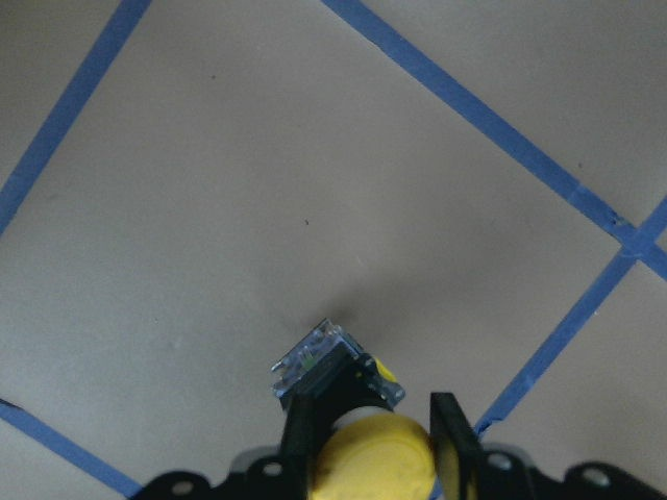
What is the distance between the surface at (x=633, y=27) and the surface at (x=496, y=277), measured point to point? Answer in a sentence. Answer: The real-world distance between the surface at (x=633, y=27) and the surface at (x=496, y=277) is approximately 123 mm.
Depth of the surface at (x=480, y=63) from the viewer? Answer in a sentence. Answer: The distance from the camera to the surface at (x=480, y=63) is 210 mm.
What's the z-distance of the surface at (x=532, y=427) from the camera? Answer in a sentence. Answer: Looking through the camera, the surface at (x=532, y=427) is about 236 mm away.
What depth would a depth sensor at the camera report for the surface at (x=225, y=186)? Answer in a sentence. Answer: The distance between the camera and the surface at (x=225, y=186) comes out to 218 mm.
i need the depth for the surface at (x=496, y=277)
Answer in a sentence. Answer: The distance between the lens and the surface at (x=496, y=277) is 224 mm.
